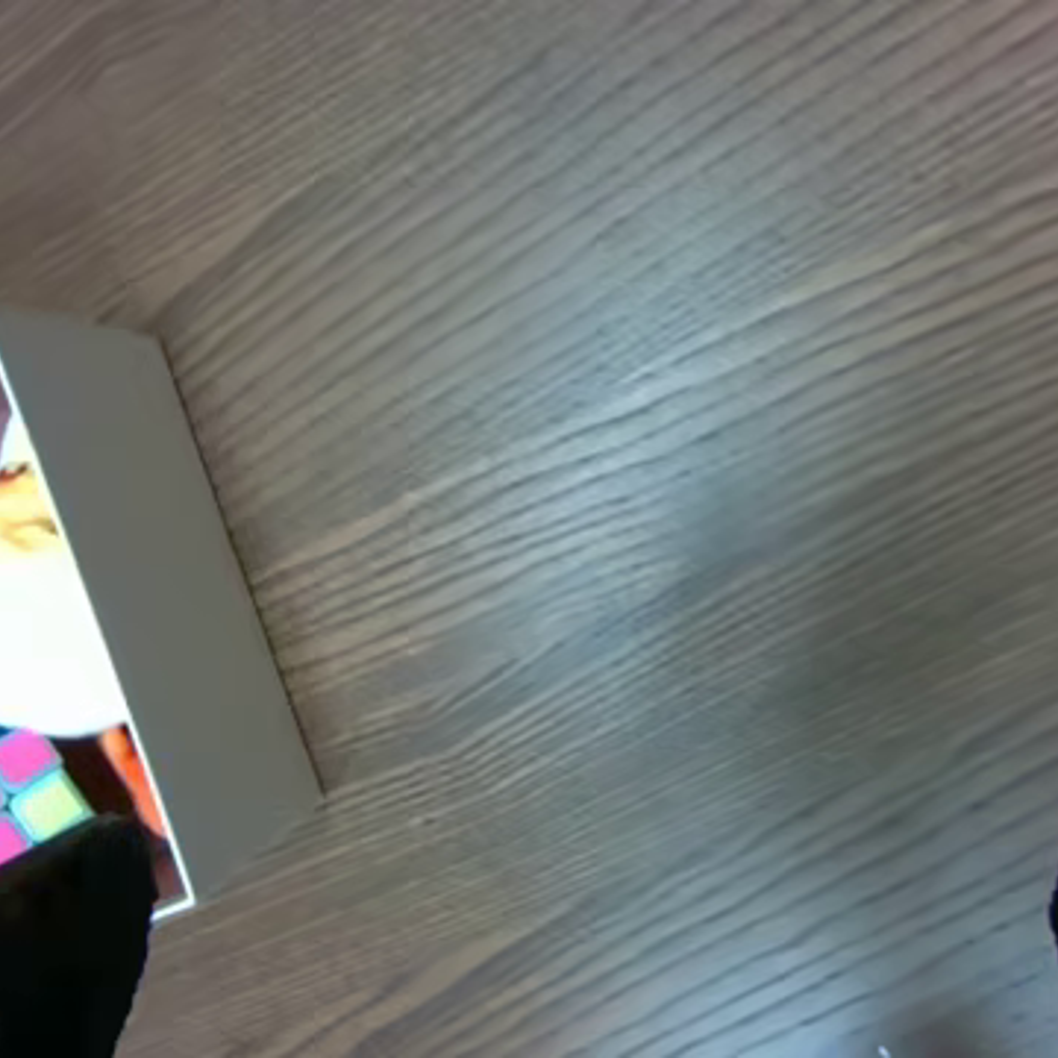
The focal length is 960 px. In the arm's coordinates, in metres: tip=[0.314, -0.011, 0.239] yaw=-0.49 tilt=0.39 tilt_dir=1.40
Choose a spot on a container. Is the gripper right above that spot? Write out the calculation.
Container: pixel (142, 559)
Spot straight below the gripper: (682, 581)
Offset right in the picture ≈ -0.171 m
Offset up in the picture ≈ 0.010 m
Picture right, in the arm's axes = (cos(yaw), sin(yaw)) = (cos(-0.49), sin(-0.49)) = (0.882, -0.471)
Picture up, in the arm's axes = (-sin(yaw), cos(yaw)) = (0.471, 0.882)
Move = offset right · picture right + offset up · picture up = -0.171 · (0.882, -0.471) + 0.010 · (0.471, 0.882) = (-0.146, 0.089) m
Goal = tip + move = (0.314, -0.011) + (-0.146, 0.089) = (0.168, 0.078) m
Length of the move = √((-0.146)² + 0.089²) = 0.171 m
Lined up (within 0.02 m)? 0.171 ≥ 0.02, so no
